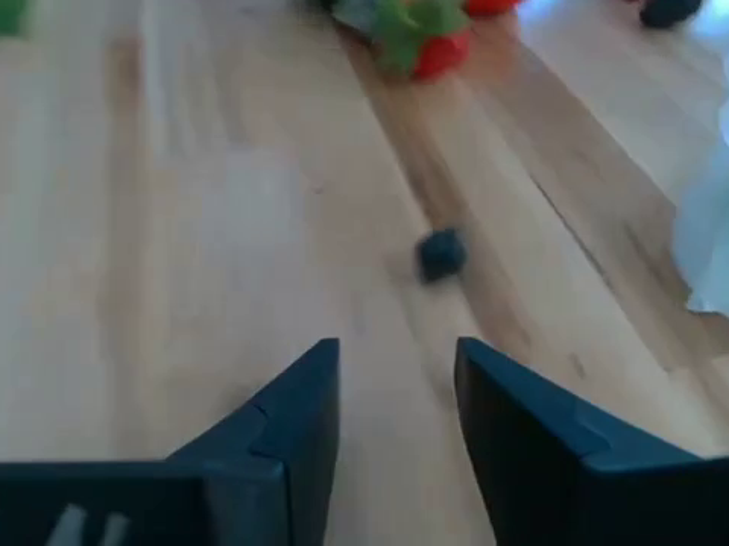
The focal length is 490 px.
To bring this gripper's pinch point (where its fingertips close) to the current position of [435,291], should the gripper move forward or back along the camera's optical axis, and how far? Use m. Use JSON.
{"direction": "forward", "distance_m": 0.041}

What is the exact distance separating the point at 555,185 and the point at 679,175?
0.052 meters

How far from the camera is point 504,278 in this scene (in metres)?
0.155

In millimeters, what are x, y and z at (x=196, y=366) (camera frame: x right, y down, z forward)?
(-44, 24, 127)

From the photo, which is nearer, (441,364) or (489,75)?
(441,364)

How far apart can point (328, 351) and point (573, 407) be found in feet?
0.146

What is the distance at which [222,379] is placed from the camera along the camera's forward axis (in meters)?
0.125

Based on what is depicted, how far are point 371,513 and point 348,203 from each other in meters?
0.097

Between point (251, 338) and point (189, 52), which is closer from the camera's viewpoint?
point (251, 338)

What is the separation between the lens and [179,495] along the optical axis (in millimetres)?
35

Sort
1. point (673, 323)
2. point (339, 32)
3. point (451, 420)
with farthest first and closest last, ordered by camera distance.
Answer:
1. point (339, 32)
2. point (673, 323)
3. point (451, 420)

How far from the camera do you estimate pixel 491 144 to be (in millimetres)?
196

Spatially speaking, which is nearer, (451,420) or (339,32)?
(451,420)

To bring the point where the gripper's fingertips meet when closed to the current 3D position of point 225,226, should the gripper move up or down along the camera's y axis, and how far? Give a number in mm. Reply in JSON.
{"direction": "up", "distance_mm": 34}

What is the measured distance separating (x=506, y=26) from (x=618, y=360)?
19.4 centimetres

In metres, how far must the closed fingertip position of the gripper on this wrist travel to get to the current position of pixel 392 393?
0.023

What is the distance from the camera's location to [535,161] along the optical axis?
0.191 meters

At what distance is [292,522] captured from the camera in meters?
0.061

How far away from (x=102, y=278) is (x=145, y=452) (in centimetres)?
5.6

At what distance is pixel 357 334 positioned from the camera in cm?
13.8

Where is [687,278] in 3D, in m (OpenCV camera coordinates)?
(0.102, 0.002, 0.157)

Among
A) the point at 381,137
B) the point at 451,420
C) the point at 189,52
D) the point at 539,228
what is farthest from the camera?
the point at 189,52

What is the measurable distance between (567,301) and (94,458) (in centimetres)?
13.5

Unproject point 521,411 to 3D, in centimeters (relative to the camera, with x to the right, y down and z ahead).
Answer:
(2.3, 2.1, 7.3)

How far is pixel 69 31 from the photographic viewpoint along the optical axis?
8.91 inches

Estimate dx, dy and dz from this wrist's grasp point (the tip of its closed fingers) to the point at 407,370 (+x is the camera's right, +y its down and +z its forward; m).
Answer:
(0.004, 0.007, 0.024)

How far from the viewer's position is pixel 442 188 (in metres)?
0.178
